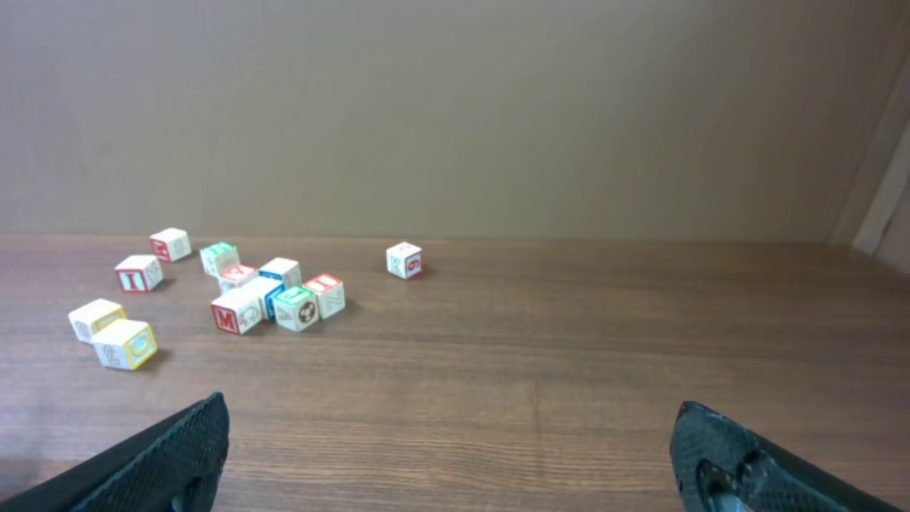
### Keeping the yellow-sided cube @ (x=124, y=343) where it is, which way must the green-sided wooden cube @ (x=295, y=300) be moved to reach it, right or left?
Left

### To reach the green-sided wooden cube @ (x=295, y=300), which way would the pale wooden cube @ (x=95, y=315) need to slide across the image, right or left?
Right

